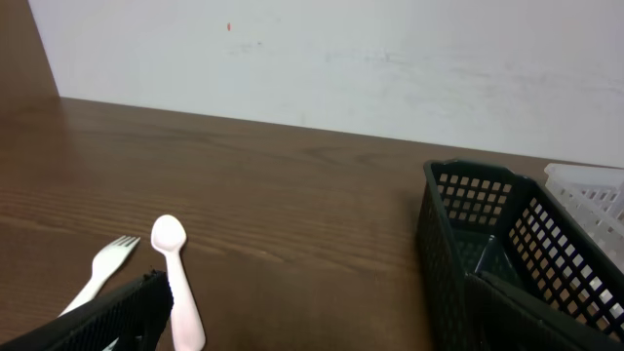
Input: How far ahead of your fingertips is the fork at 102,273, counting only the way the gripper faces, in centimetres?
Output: 14.4
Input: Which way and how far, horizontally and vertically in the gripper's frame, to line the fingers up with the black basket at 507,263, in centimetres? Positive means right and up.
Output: 21.5, -16.8
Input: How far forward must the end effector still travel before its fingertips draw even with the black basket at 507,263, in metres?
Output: 0.200
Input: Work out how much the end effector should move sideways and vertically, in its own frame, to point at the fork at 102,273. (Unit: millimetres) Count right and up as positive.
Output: -190, -131
